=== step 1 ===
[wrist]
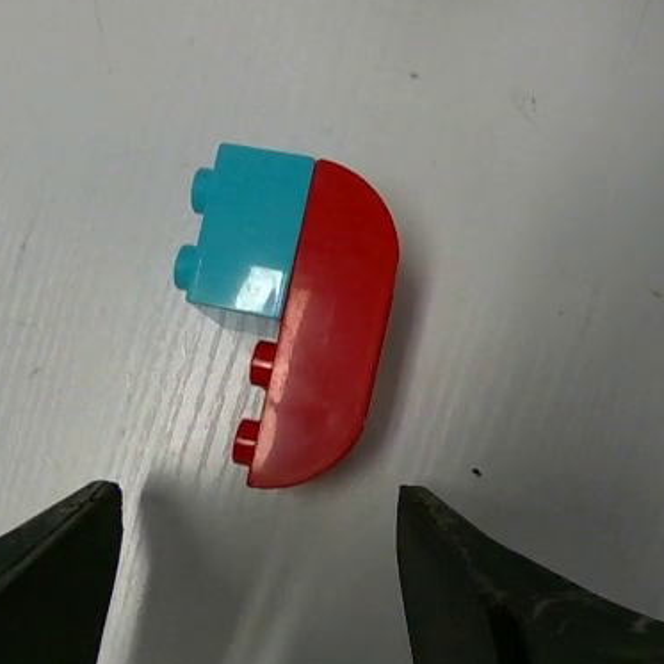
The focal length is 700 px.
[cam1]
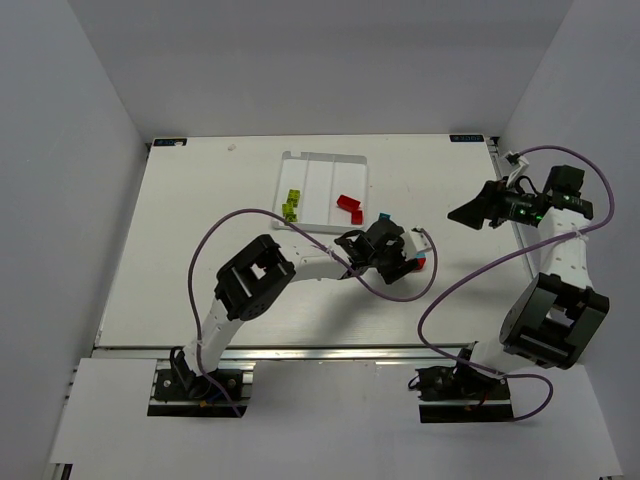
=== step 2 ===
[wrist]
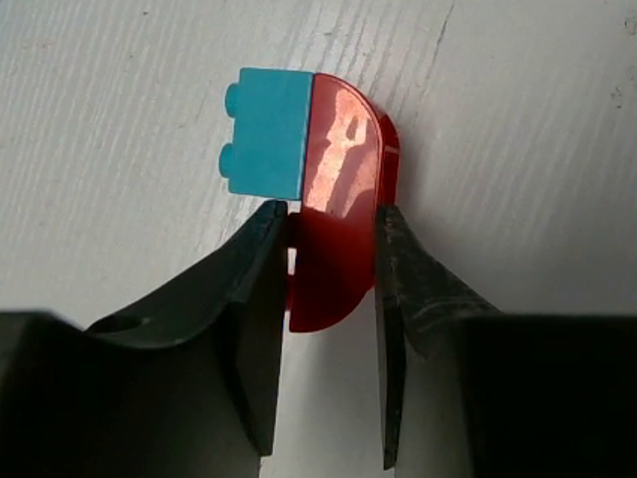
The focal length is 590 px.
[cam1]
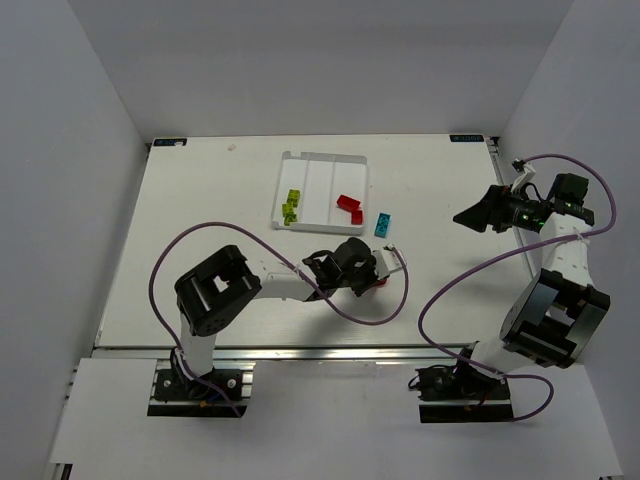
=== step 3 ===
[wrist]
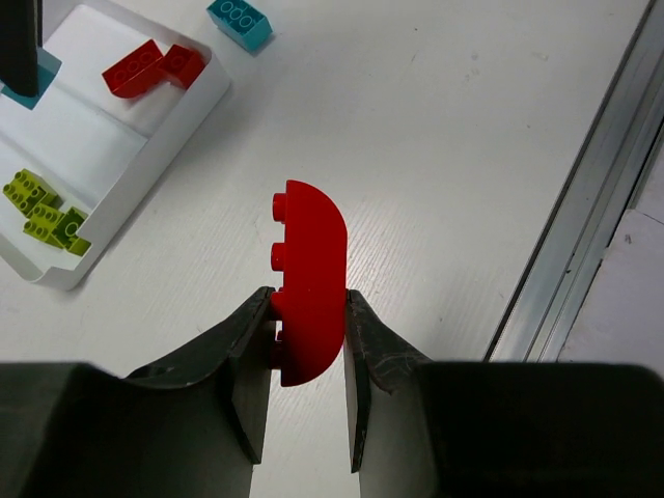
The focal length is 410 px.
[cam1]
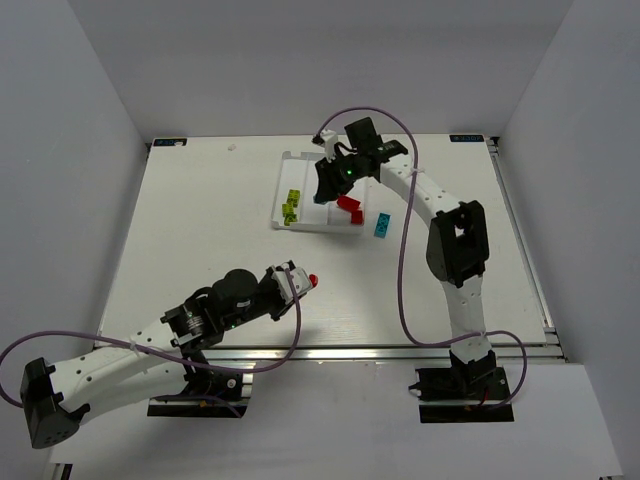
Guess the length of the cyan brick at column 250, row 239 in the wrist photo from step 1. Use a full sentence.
Along its longest axis, the cyan brick at column 250, row 239 in the wrist photo from step 1 measures 32 mm.

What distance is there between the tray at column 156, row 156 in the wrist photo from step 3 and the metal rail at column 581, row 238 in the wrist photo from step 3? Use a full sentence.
Taking depth into account, the tray at column 156, row 156 in the wrist photo from step 3 and the metal rail at column 581, row 238 in the wrist photo from step 3 are 356 mm apart.

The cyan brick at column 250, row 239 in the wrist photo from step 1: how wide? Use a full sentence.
The breadth of the cyan brick at column 250, row 239 in the wrist photo from step 1 is about 20 mm.

